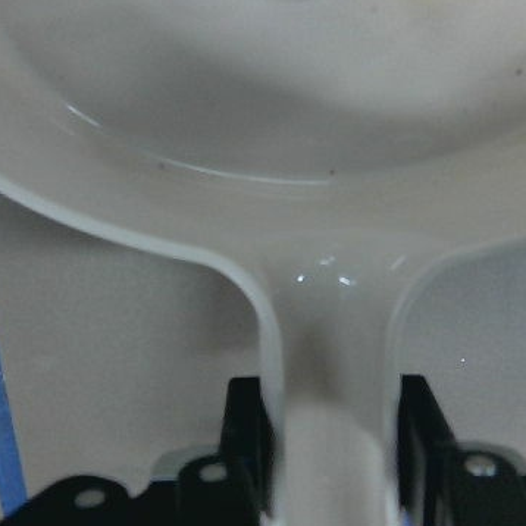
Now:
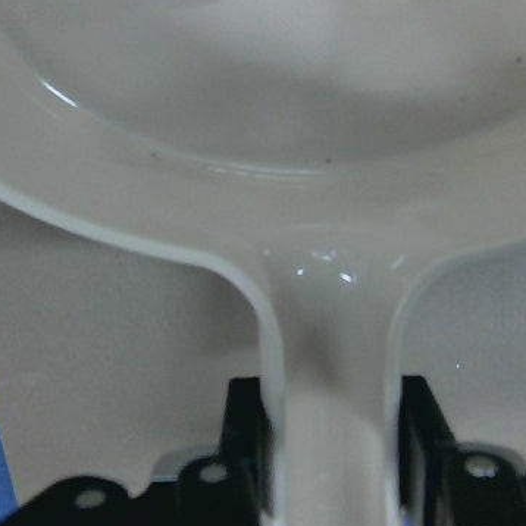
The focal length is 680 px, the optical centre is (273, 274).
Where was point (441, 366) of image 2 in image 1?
[441, 364]
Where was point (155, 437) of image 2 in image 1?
[164, 424]
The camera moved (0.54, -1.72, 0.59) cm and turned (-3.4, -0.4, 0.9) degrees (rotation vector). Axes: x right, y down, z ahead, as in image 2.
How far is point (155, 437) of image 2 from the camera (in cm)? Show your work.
In image 1: (164, 424)
Lens distortion: small
Without the rotation = (164, 424) rotated by (3.4, 0.4, -0.9) degrees = (172, 384)
Disparity in y = 384 - 437 = -53 px
Pixels from centre = 384 - 274 = 110 px
Depth = (focal length * move down - pixels from centre * move ahead) / disparity = (680 * (-1.72) - 110 * 0.59) / (-53) = (-1169.6 - 64.9) / (-53) = -1234.5 / (-53) = 23.3 cm
